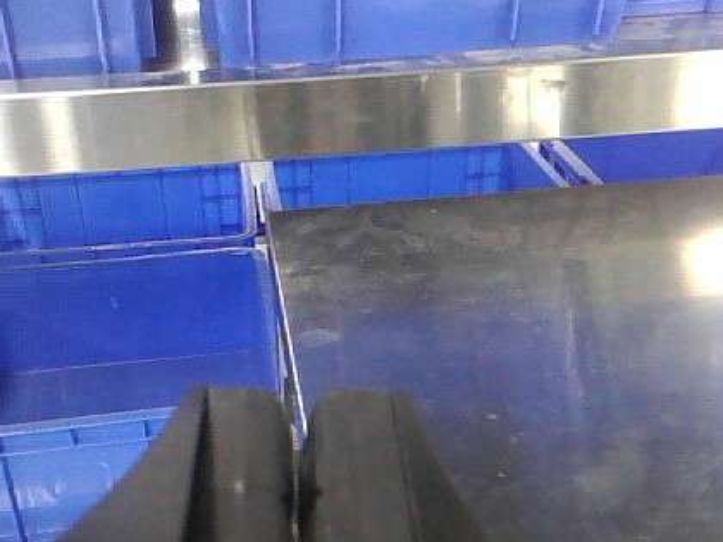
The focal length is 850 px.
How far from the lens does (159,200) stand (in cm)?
127.2

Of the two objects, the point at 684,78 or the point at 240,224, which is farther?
the point at 240,224

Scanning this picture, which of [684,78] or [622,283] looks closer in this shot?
[622,283]

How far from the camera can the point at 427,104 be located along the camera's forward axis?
0.563 meters

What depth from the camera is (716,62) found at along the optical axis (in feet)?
1.976

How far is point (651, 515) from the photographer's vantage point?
375 mm

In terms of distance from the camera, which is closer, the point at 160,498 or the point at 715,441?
the point at 160,498

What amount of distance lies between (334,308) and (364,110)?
0.139m

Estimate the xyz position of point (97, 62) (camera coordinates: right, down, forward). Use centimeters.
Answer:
(-18.4, -14.6, 58.0)

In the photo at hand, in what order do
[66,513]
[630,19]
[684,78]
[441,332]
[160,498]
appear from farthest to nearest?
[66,513] > [630,19] > [684,78] > [441,332] > [160,498]

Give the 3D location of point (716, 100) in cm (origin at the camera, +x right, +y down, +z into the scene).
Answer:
(24.2, -11.7, 61.7)

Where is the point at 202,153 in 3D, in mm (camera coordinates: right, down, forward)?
(-103, -76, 546)

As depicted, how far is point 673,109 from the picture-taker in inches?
24.13

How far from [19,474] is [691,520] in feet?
2.018

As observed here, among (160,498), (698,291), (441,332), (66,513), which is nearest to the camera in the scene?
(160,498)

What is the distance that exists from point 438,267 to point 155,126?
0.200 meters

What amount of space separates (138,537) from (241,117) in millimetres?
478

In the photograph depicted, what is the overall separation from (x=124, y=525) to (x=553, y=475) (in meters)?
0.334

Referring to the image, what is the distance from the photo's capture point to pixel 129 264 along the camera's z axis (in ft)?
3.326

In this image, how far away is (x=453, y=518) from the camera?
0.092 meters

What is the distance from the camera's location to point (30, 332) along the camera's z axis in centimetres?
102.9

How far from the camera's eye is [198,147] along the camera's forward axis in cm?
54.3

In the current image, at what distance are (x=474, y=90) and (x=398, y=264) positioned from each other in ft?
0.414
